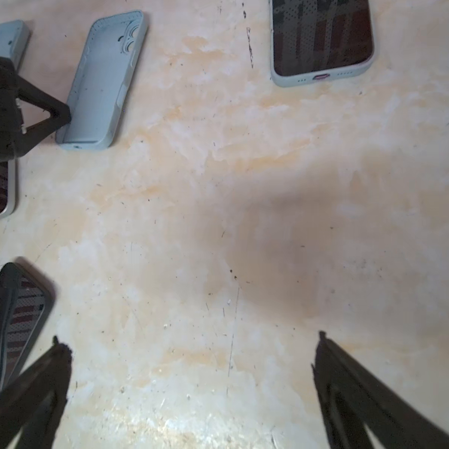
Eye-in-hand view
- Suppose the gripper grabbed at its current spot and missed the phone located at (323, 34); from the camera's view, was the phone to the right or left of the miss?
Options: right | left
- right
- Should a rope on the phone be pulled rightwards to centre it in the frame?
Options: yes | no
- no
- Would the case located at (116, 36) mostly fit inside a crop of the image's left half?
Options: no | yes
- yes
